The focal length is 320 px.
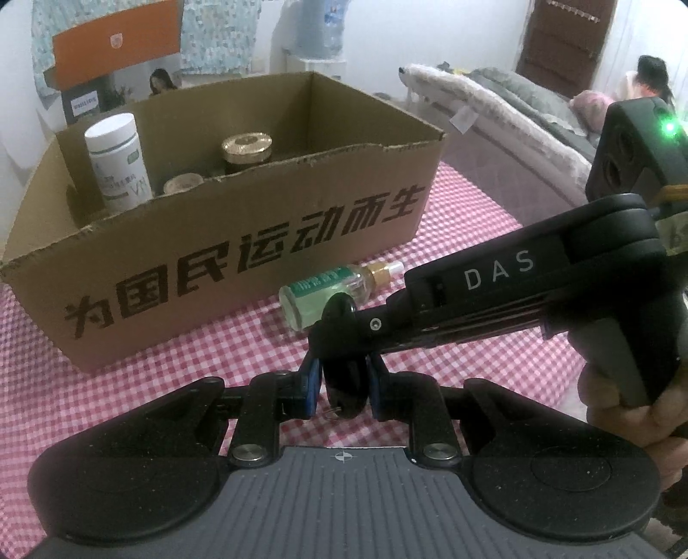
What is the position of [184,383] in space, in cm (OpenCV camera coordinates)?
(-10.5, 6.5, 18.4)

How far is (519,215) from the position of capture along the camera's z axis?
1.969ft

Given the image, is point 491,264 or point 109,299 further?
point 109,299

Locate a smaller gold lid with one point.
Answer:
(183,185)

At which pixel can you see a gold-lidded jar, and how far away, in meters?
[247,148], 0.305 meters

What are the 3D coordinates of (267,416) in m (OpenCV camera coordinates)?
(-0.020, 0.034, 0.076)

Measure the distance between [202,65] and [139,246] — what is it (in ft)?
5.648

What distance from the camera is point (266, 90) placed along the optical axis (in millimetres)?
310

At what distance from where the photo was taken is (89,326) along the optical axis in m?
0.147

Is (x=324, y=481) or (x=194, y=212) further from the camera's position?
(x=194, y=212)

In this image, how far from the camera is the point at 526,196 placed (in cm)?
56.8

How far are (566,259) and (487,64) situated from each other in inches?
117.26

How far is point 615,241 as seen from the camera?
0.062 meters

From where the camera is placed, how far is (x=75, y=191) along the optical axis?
237 millimetres

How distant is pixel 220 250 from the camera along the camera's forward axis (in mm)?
177

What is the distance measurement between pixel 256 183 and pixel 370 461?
14.3 centimetres

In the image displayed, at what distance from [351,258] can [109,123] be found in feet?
0.840

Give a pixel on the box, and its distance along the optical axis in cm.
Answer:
(241, 241), 18.1 cm

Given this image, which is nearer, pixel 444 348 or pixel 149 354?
pixel 149 354

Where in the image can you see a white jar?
[118,161]

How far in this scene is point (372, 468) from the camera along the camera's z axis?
0.058 meters
